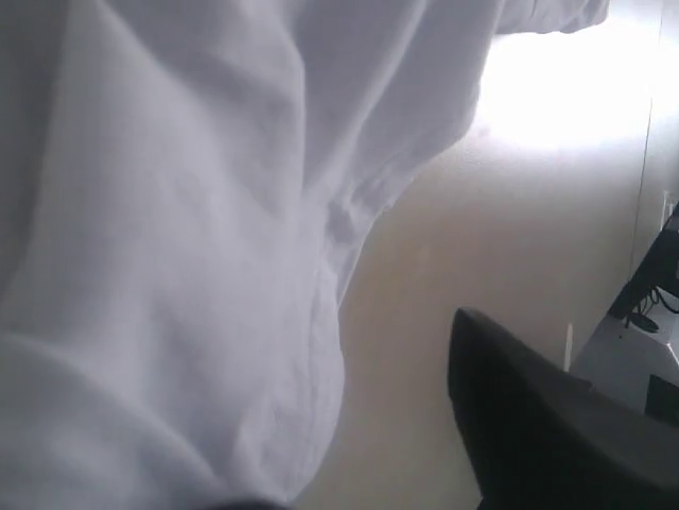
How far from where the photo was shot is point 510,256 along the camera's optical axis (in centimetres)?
33.5

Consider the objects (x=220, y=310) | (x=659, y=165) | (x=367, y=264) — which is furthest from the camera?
(x=659, y=165)

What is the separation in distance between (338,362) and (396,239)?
0.058 meters

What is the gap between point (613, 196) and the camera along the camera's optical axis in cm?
54.2

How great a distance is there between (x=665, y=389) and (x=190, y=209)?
1.354 metres

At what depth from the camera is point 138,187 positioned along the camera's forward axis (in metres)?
0.129

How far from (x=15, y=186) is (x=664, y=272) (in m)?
1.198

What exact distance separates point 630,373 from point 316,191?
1307 mm

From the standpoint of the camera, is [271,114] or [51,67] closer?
[51,67]

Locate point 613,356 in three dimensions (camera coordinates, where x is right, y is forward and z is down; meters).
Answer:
(0.653, 1.247, 0.295)

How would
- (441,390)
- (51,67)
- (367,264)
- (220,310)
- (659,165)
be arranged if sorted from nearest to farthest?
(51,67), (220,310), (367,264), (441,390), (659,165)

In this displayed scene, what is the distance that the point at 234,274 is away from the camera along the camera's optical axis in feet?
0.508

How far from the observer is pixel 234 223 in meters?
0.154

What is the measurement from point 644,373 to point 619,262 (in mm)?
779

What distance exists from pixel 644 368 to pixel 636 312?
0.432ft

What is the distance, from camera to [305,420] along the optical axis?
19.4 cm

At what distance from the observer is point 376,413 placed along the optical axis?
23.2 centimetres

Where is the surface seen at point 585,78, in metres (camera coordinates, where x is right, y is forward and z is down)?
(0.192, 0.408, -0.118)

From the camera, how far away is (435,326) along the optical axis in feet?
0.875

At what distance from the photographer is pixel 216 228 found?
14.9 cm

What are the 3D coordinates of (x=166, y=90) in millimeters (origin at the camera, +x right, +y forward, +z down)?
(-43, 133, -35)

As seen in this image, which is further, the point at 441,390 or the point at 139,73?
the point at 441,390

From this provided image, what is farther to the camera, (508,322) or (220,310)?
(508,322)
